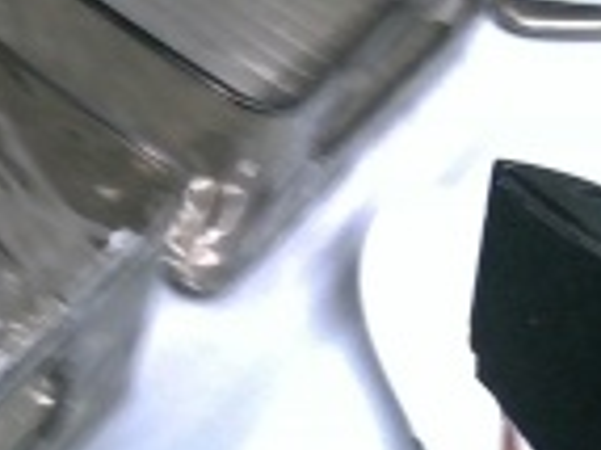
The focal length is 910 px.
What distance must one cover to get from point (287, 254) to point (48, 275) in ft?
0.23

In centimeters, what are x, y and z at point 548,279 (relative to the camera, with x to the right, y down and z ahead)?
(2.3, 0.5, 9.2)

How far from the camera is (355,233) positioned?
0.27 meters

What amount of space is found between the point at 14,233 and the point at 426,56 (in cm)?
13.2

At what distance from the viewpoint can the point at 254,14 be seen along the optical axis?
312 millimetres

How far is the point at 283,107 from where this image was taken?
0.607ft

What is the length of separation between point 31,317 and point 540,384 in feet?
0.51

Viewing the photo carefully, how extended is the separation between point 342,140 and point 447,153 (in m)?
0.06

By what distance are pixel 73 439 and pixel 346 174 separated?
0.12 metres

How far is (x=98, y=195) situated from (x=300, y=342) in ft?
0.26

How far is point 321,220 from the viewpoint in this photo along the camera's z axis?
10.59 inches

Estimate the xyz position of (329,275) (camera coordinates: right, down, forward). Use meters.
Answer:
(0.007, 0.014, 0.259)

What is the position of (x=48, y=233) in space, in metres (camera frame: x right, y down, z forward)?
(-0.059, 0.002, 0.208)

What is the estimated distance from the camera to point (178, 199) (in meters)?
0.16

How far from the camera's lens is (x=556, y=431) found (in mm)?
93

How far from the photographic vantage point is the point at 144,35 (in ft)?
0.61

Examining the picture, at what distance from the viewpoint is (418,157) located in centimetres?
29.4

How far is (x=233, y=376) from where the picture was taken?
9.15 inches
